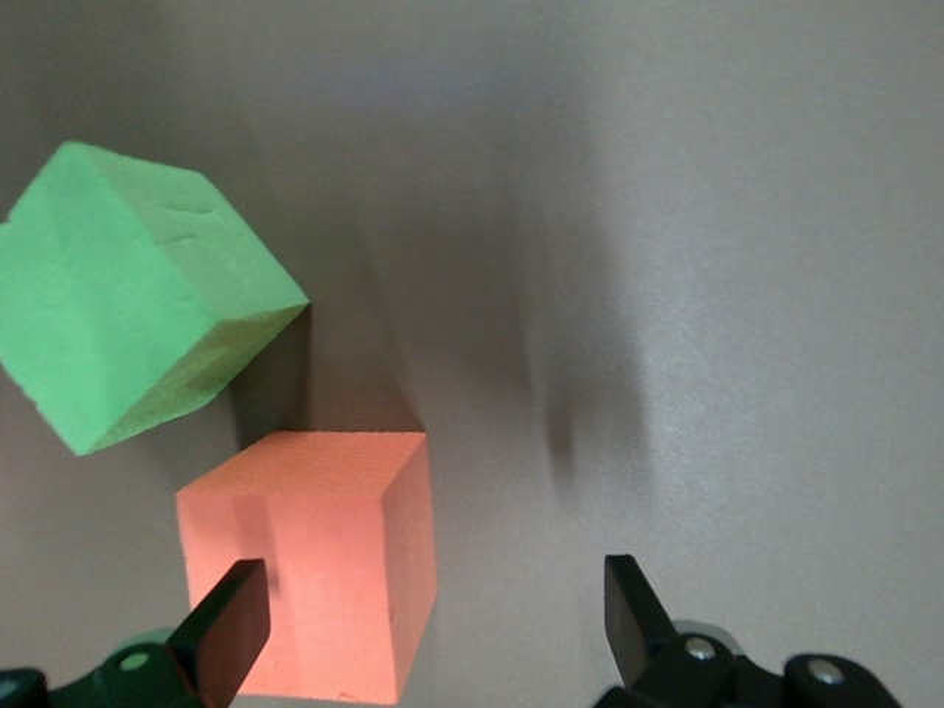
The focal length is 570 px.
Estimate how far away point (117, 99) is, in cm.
19.8
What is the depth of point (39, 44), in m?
0.198
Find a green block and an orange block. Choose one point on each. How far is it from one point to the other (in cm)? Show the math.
Green block: at (142, 294), depth ~ 14.4 cm
Orange block: at (332, 508), depth ~ 14.7 cm
Gap across the image ~ 7.3 cm
Depth gap = 14.7 - 14.4 = 0.3 cm
Straight-line distance = sqrt(gap across the image**2 + depth gap**2) = sqrt(7.3**2 + 0.3**2) = 7.3 cm
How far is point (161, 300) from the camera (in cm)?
14.4
